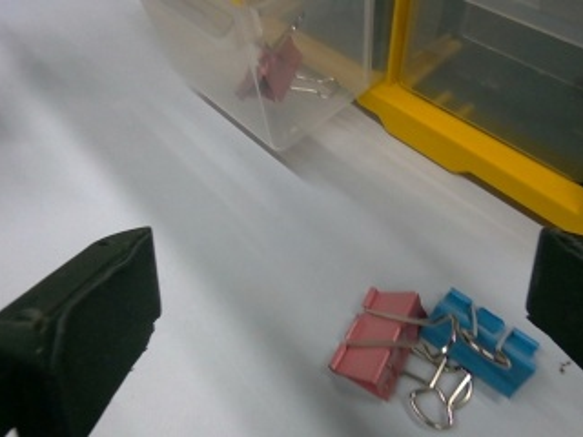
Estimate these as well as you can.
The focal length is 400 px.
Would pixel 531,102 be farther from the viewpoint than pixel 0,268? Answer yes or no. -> no
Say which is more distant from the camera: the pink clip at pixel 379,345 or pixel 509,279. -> pixel 509,279
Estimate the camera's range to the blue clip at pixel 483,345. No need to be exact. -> 0.15 m
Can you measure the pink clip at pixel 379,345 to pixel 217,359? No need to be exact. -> 0.07 m
